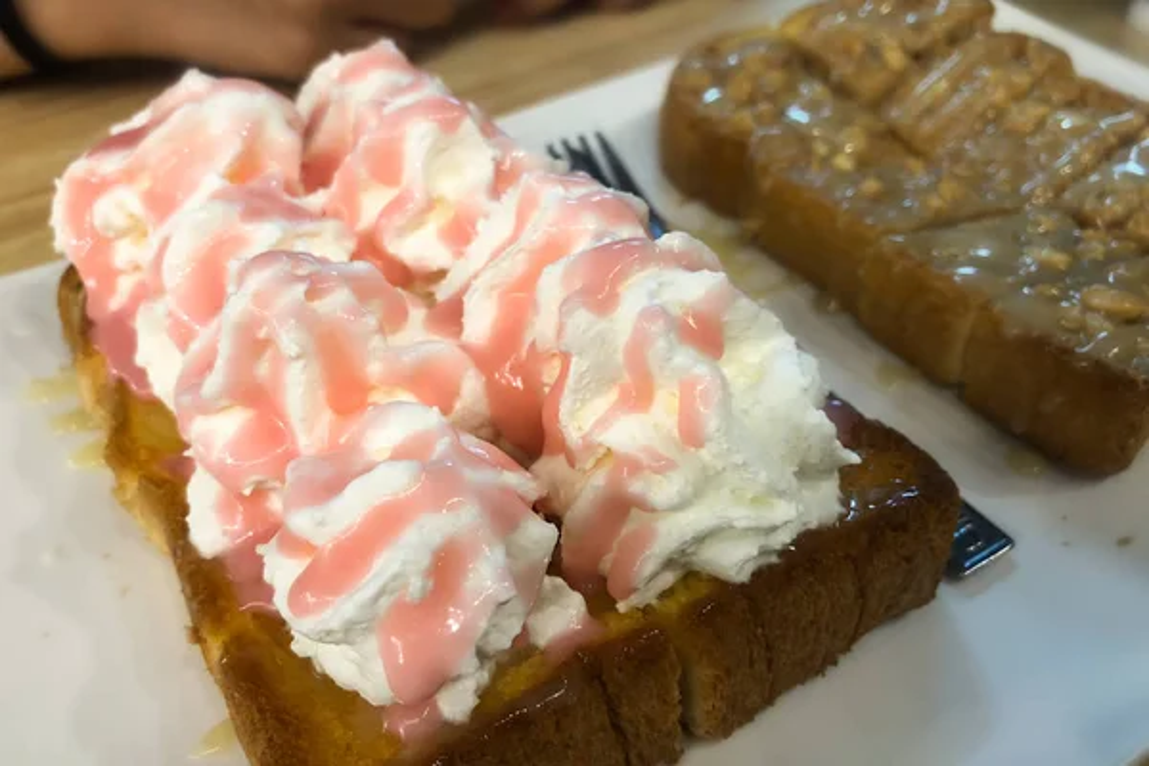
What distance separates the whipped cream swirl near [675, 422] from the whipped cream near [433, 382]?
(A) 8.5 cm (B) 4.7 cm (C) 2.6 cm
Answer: B
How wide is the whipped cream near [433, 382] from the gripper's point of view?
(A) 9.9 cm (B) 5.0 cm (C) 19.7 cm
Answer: A
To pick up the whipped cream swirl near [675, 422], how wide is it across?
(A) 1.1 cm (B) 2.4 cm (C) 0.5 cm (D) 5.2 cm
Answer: D
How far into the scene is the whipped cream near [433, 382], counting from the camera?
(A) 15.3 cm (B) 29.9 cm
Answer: B
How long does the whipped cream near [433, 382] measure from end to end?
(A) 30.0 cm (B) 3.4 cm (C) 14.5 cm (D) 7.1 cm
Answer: C
